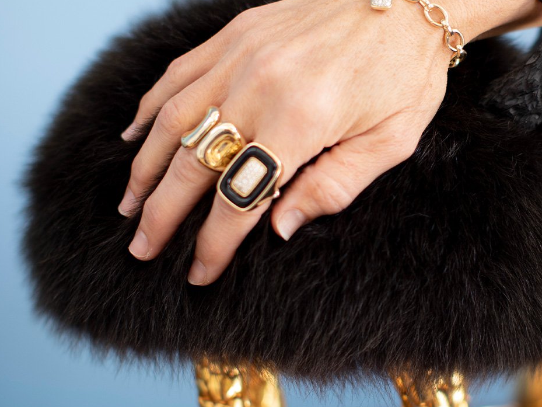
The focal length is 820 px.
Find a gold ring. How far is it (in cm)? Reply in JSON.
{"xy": [251, 177], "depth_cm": 31.0}
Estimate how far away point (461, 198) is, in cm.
32.5
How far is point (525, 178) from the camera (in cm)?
33.8
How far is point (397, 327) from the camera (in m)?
0.313
